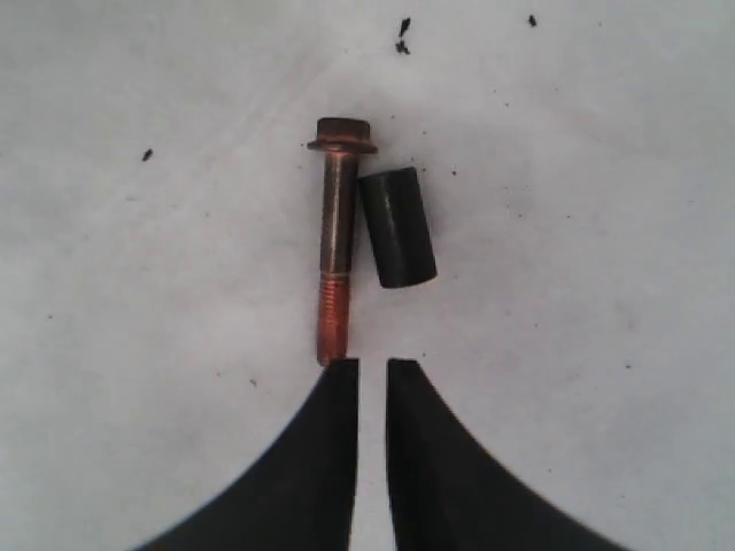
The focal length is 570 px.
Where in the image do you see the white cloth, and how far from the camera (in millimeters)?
[597, 346], 187 millimeters

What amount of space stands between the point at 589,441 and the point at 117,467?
0.148 m

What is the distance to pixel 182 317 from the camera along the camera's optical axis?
16.9 centimetres

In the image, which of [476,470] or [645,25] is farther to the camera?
[645,25]

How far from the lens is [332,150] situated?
0.158m

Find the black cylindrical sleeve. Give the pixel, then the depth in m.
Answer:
[399,227], 0.159 m

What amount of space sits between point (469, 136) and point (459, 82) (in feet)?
0.055

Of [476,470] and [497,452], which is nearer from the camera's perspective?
[476,470]

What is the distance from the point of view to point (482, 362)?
7.17 inches

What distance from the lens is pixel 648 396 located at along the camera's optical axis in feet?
0.623

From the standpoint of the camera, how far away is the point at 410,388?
10.0cm

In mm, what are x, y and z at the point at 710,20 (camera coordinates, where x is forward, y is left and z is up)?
(185, -110, 75)

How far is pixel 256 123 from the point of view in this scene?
6.65 inches

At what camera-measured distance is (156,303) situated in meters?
0.168

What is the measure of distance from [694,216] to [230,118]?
0.498 ft

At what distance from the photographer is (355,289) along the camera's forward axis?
0.576 ft

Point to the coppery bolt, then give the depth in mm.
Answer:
(335,258), 164 mm

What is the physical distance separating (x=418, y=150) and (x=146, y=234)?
0.085 m

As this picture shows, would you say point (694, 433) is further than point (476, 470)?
Yes

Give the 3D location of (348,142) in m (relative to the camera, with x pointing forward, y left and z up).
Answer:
(0.157, 0.005, 0.030)
